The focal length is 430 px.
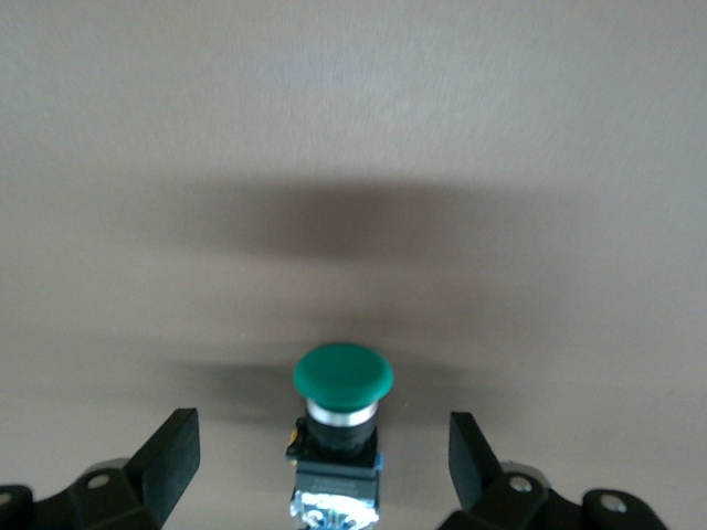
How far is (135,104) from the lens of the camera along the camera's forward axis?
0.164m

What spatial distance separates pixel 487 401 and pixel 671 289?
0.284ft

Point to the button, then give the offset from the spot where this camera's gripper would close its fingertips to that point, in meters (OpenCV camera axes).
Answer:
(343, 380), offset (0.006, -0.017, -0.002)

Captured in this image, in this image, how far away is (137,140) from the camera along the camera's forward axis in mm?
168

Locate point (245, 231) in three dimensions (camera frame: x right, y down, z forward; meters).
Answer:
(-0.045, -0.014, 0.174)

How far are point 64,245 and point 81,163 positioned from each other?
0.037 m

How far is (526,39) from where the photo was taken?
15.0 centimetres

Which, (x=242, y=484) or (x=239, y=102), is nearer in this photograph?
(x=239, y=102)

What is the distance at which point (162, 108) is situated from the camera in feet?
0.537

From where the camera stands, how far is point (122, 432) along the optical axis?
0.204 metres

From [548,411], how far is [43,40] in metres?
0.253

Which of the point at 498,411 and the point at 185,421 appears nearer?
the point at 185,421

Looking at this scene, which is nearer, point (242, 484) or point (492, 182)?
point (492, 182)

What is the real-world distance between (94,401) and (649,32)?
0.273m

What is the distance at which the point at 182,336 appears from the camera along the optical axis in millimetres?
189

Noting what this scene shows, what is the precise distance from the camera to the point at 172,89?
0.162 m

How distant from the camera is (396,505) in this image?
0.676 feet

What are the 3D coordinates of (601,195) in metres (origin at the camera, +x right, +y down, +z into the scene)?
(0.094, -0.027, 0.162)
